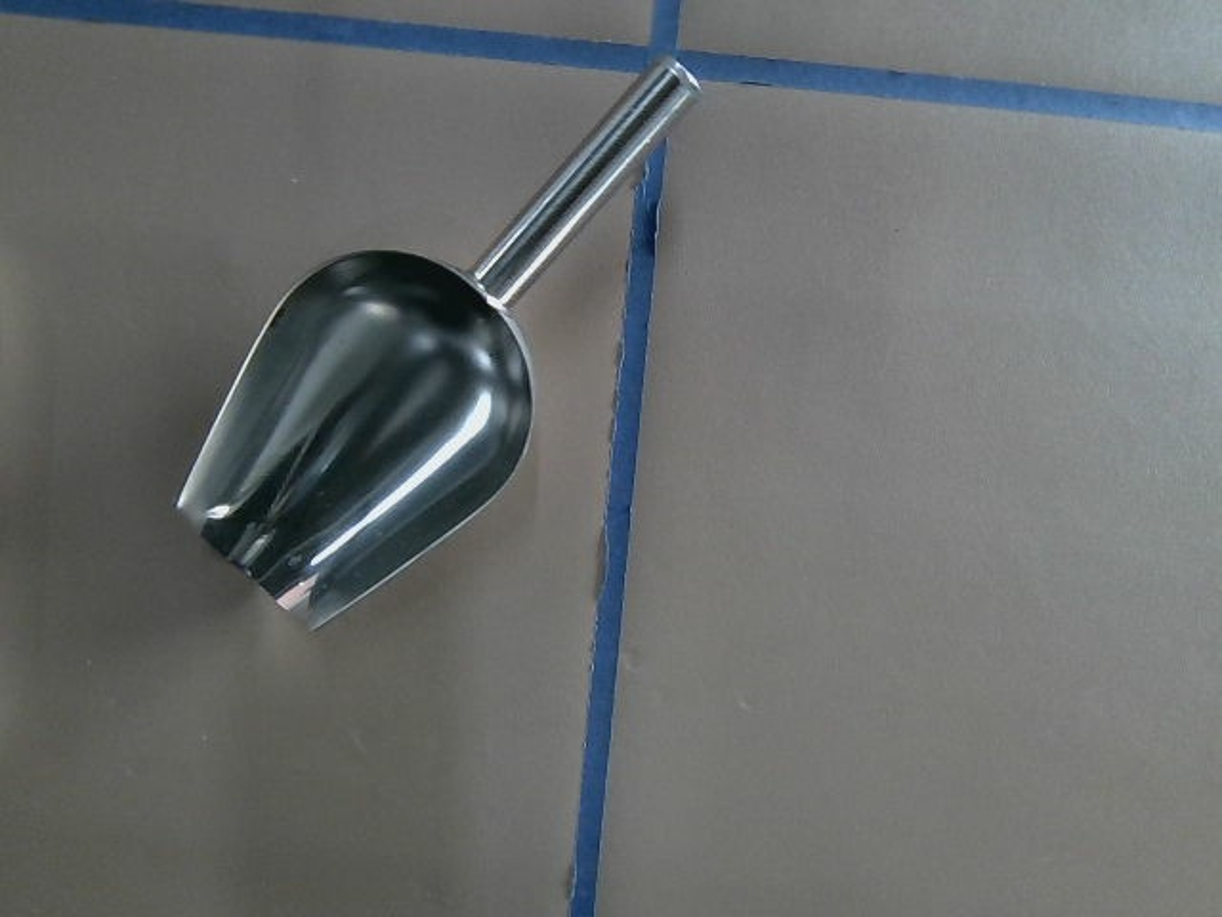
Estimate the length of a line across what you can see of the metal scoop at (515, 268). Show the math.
Physical span: about 23.3 cm
Opposite edges: (228, 557), (697, 87)
Apparent span = sqrt((697 - 228)^2 + (557 - 87)^2) = 664 px
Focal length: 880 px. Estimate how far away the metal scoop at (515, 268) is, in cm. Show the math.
Depth = focal length * physical span / apparent span = 880 * 23.3 / 664 = 30.9 cm
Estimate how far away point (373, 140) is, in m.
0.330
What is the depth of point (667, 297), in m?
0.336
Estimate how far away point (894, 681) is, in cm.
34.9
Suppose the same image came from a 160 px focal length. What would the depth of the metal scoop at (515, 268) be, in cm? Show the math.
Depth = focal length * physical span / apparent span = 160 * 23.3 / 664 = 5.6 cm
